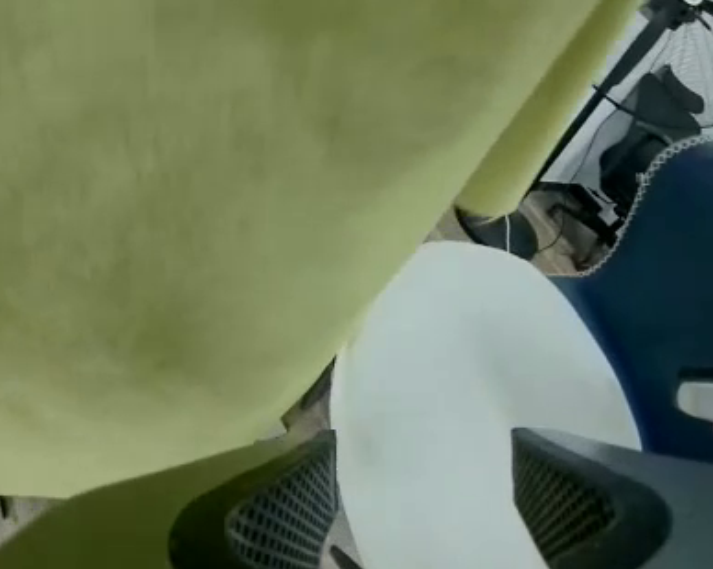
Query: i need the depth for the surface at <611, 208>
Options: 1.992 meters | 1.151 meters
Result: 1.151 meters
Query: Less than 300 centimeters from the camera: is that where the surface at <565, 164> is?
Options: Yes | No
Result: Yes
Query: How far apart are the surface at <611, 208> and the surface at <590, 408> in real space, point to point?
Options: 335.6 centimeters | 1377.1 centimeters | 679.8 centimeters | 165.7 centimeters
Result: 165.7 centimeters
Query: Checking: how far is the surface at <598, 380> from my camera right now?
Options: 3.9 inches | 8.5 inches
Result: 8.5 inches
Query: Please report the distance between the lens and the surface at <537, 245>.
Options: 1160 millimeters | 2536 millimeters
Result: 1160 millimeters
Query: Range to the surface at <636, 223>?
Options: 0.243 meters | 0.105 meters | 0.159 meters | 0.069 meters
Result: 0.243 meters
